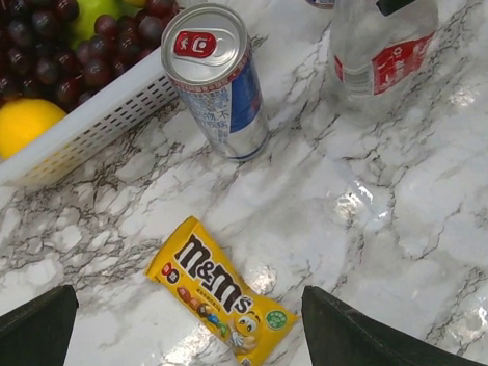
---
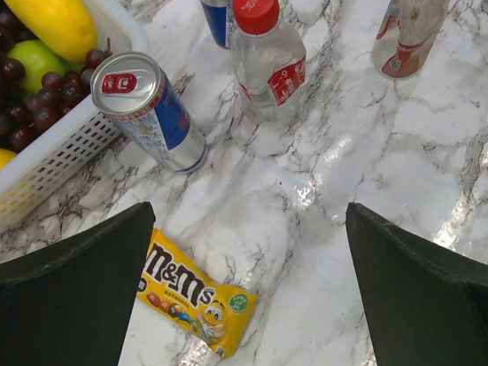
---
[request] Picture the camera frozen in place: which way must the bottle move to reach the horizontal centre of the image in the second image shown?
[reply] left
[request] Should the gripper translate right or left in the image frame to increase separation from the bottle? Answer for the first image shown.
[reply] left
